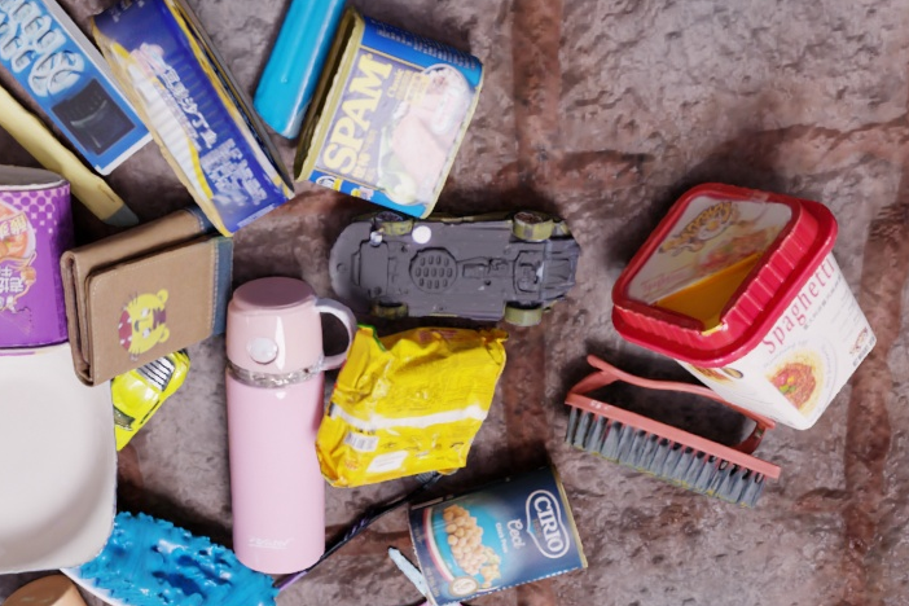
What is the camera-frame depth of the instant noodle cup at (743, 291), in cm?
72.5
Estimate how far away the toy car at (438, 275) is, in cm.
75.0
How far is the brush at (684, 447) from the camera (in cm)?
80.0
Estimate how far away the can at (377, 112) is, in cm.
69.9
